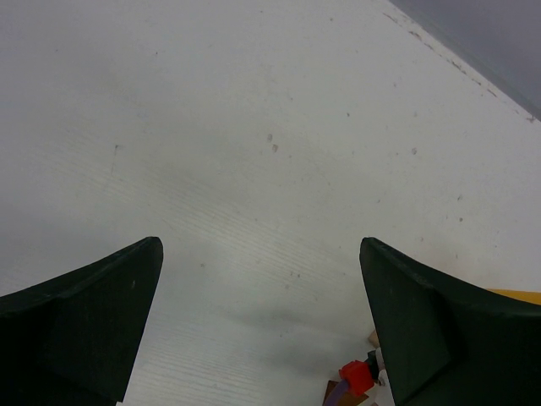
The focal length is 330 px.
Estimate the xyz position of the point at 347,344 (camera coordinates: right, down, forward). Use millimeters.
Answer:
(73, 142, 335)

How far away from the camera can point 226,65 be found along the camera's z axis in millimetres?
317

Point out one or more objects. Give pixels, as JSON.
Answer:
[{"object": "red cap", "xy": [356, 376]}]

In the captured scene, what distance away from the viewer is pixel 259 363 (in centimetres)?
30.1

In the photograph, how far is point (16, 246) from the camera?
0.24m

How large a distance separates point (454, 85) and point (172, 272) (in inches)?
16.41

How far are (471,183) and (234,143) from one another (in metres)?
0.32

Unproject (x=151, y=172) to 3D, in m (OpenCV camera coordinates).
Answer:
(-0.107, -0.028, 0.283)

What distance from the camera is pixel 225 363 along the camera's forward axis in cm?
29.0

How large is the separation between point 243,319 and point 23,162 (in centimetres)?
21.9

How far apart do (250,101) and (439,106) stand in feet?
0.83

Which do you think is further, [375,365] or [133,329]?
[375,365]

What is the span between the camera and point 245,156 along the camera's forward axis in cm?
31.5

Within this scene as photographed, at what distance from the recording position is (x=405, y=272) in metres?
0.10

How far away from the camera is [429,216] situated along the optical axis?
1.290ft

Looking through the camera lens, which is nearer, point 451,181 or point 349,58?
point 349,58

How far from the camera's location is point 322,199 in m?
0.34

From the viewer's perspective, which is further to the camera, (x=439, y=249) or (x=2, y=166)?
(x=439, y=249)
